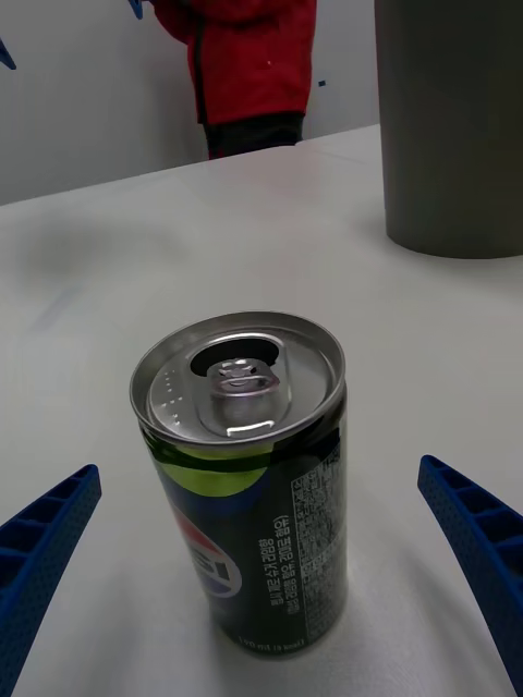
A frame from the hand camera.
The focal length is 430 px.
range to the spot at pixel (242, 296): 0.352 m
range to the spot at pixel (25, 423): 0.242 m
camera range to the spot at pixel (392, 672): 0.127 m
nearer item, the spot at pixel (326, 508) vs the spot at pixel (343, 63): The spot at pixel (326, 508)
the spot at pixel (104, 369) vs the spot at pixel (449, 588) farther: The spot at pixel (104, 369)
